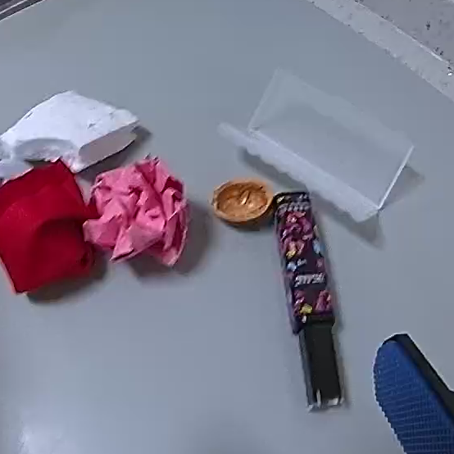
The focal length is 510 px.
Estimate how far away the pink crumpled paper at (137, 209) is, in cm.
27.8
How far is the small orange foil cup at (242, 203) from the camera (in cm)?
30.9
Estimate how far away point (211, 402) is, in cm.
24.9
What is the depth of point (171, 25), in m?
0.426
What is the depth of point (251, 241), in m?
0.301
